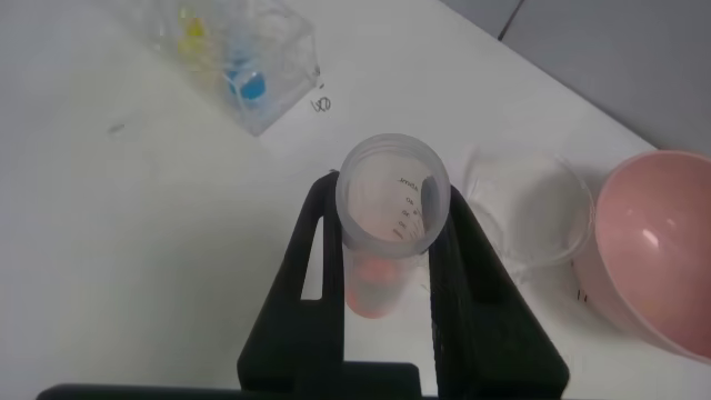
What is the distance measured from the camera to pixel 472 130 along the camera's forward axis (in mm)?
348

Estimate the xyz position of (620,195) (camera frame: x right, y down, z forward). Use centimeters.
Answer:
(21.5, -0.7, 28.7)

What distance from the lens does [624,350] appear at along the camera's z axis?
28.7 centimetres

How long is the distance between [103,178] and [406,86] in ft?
0.949

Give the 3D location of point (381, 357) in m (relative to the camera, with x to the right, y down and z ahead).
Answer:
(0.022, 0.117, 0.274)

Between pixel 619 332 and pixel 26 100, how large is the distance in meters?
0.558

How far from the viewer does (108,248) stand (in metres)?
0.288

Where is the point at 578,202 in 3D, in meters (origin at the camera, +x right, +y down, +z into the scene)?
(0.206, -0.001, 0.328)

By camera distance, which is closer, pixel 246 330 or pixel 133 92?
pixel 246 330

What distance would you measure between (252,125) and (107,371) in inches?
8.78

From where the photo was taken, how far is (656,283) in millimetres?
297

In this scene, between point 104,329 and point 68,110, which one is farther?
point 68,110

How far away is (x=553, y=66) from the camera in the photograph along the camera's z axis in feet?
1.207

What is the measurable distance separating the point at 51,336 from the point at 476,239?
12.53 inches

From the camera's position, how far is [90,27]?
1.193 feet

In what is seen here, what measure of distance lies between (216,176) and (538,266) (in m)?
0.288

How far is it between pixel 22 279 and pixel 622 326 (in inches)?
17.66

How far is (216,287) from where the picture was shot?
0.283 m

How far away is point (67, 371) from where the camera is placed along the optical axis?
10.08 inches

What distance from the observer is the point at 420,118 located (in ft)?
1.146

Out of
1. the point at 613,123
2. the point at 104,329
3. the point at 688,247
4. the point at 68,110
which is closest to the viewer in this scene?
the point at 104,329

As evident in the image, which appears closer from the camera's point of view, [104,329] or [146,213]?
[104,329]

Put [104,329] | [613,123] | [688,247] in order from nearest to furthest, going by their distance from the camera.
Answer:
[104,329]
[688,247]
[613,123]
